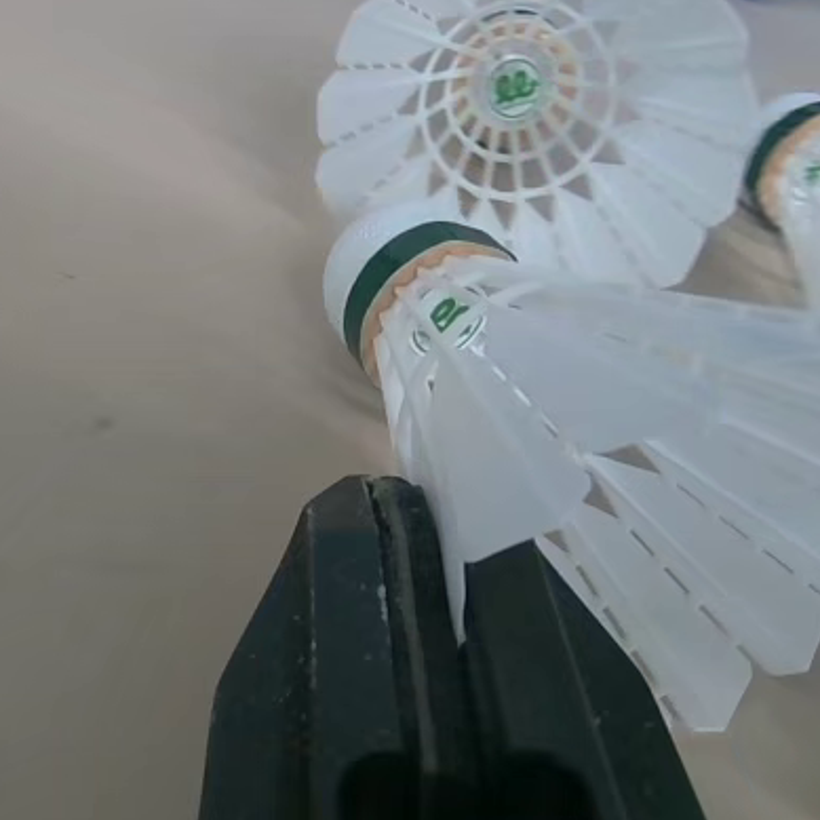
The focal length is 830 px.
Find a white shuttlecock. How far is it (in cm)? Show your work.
Position in the image: (540, 70)
Edge pixels: (343, 33), (753, 134)
Apparent size = sqrt((753 - 343)^2 + (134 - 33)^2) = 422 px
Real size ≈ 7.6 cm
Depth = focal length * real size / apparent size = 830 * 7.6 / 422 = 14.9 cm
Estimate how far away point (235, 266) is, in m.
0.15
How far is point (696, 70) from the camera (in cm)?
14.7
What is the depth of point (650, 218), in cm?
15.2
